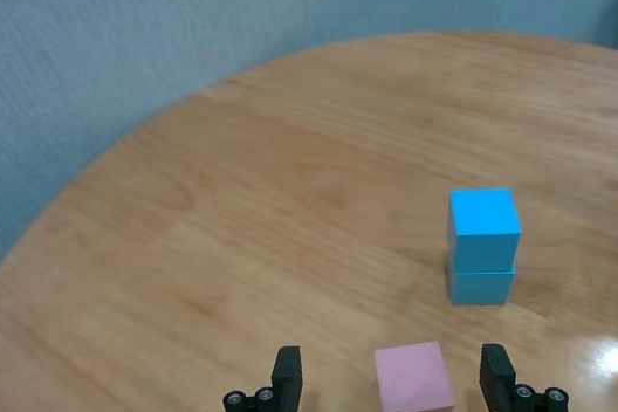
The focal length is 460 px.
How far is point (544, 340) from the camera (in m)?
0.237
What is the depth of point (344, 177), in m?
0.327
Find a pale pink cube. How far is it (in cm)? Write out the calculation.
Position in the image: (412, 385)
Edges: (380, 395), (450, 383)
Apparent span = √((450 − 380)² + (395 − 383)²) = 71 px
Physical span ≈ 3.0 cm
Distance = focal length × physical span / apparent span = 460 × 3.0 / 71 = 19.4 cm
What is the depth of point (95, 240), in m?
0.302
